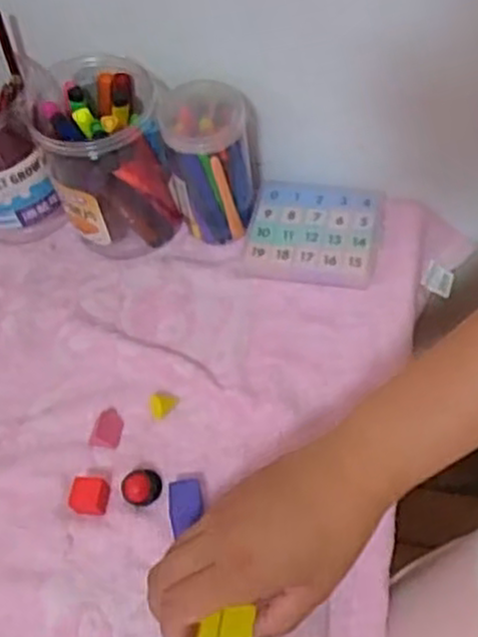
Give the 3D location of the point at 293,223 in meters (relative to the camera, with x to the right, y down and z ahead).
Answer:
(0.048, -0.083, 0.642)

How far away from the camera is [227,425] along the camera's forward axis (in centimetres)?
57.5

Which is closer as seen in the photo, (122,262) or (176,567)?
(176,567)

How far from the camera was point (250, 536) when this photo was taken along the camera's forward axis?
41.5 centimetres

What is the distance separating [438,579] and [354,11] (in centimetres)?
40.0

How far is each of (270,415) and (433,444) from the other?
0.18 m

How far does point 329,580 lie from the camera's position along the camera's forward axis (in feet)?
1.42

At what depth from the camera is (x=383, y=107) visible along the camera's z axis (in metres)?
0.59

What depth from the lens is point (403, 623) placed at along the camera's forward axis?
50.6cm

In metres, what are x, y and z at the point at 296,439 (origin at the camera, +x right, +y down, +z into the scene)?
(0.043, 0.086, 0.558)

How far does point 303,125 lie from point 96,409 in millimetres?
286

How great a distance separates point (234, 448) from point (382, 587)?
5.49 inches

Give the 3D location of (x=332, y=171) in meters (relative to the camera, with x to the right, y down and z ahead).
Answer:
(0.084, -0.132, 0.659)

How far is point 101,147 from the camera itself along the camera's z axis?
55.2cm

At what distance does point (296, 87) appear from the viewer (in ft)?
1.98

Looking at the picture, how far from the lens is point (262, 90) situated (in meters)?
0.62

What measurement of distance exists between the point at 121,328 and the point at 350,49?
0.955 feet

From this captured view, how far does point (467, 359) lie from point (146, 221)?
345mm

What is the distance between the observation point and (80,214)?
0.63 metres

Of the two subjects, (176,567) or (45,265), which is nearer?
(176,567)
